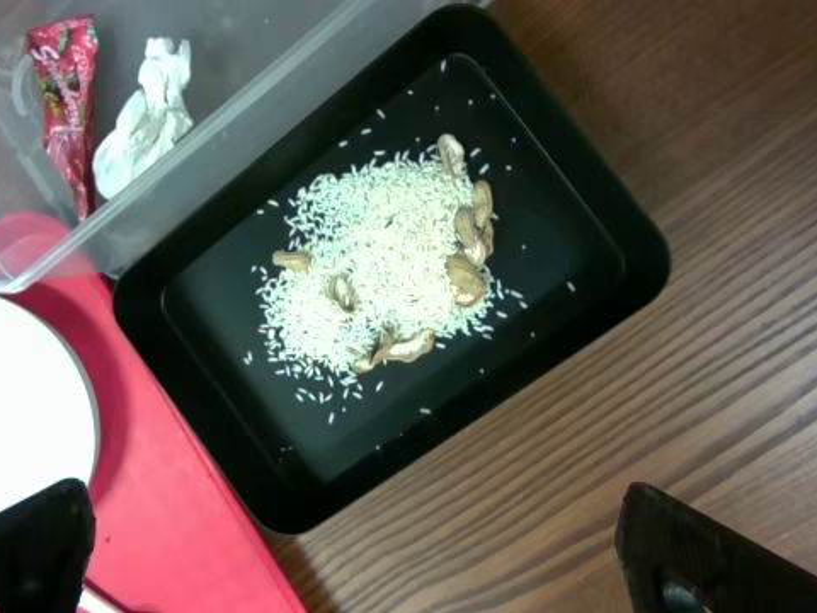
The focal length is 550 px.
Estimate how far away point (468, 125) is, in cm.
32.0
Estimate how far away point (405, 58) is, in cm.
30.5
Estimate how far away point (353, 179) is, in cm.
33.3
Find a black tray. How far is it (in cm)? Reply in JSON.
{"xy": [300, 465], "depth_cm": 35.3}
